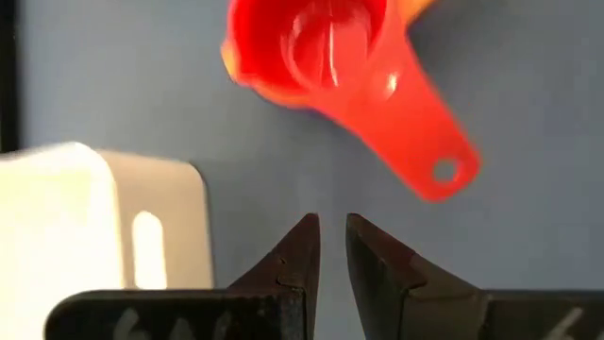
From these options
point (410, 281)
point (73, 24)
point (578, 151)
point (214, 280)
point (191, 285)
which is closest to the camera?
point (410, 281)

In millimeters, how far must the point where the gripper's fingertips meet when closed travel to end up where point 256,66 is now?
91

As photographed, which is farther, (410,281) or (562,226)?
(562,226)

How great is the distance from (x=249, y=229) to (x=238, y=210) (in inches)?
0.62

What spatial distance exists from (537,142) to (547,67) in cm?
3.8

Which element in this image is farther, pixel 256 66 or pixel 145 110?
pixel 145 110

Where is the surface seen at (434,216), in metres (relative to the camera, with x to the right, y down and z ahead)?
(0.073, 0.025, 0.172)

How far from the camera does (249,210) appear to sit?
21.4 cm

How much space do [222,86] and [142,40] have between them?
91 millimetres

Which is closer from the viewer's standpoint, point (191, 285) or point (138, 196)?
point (138, 196)

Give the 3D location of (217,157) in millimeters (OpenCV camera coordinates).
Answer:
(-64, -12, 223)

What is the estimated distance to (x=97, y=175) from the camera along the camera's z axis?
0.517 feet

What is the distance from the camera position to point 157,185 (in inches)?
7.14

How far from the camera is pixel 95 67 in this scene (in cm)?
27.0

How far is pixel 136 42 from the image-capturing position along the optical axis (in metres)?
0.252

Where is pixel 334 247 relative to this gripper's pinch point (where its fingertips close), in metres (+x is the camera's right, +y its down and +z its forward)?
(0.009, 0.028, 0.083)

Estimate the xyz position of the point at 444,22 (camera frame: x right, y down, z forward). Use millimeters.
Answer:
(79, -84, 170)

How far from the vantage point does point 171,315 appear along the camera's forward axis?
0.116 ft

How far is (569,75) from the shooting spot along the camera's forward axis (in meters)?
0.150

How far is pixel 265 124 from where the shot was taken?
0.209 m

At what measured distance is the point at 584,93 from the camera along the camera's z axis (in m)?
0.148

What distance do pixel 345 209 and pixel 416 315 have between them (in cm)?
13.6

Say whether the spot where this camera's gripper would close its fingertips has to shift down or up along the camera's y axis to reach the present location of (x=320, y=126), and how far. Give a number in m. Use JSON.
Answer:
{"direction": "up", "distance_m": 0.049}

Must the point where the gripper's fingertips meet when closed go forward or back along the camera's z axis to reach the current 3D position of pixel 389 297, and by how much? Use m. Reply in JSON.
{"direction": "back", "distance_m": 0.044}

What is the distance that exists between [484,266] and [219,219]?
17.1 centimetres

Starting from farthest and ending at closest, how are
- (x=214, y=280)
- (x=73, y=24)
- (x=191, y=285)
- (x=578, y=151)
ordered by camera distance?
(x=73, y=24) > (x=214, y=280) > (x=191, y=285) > (x=578, y=151)

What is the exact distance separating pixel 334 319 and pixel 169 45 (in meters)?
0.235
